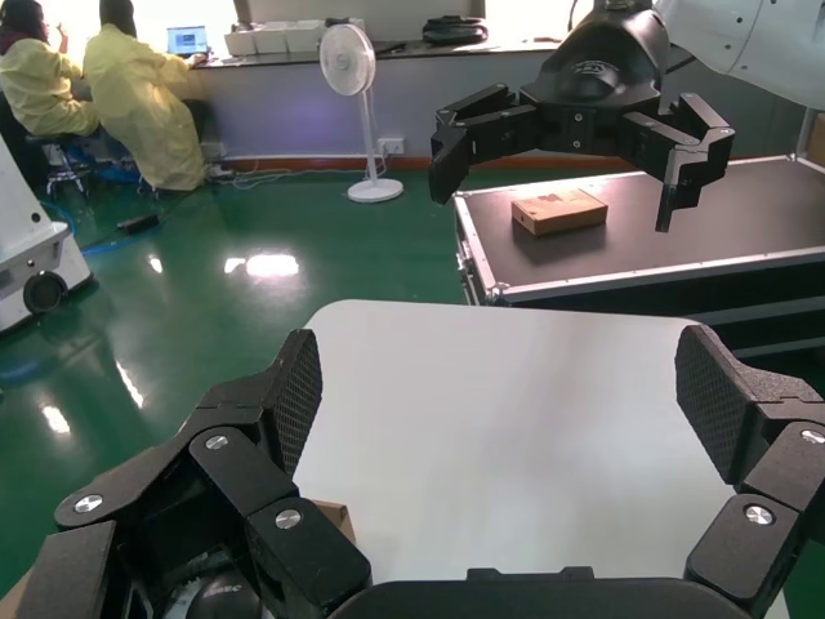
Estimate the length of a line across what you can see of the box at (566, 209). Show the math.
Real span ≈ 27.5 cm
Opposite edges: (515, 220), (602, 203)
Apparent span = √((602 − 515)² + (220 − 203)²) = 89 px
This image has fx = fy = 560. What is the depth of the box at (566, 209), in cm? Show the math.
Depth = focal length × real span / apparent span = 560 × 27.5 / 89 = 173.0 cm
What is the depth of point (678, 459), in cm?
58.5
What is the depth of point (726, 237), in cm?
160.5
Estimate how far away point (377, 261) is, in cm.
277.0
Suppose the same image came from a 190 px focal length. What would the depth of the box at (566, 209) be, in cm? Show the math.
Depth = focal length × real span / apparent span = 190 × 27.5 / 89 = 58.7 cm
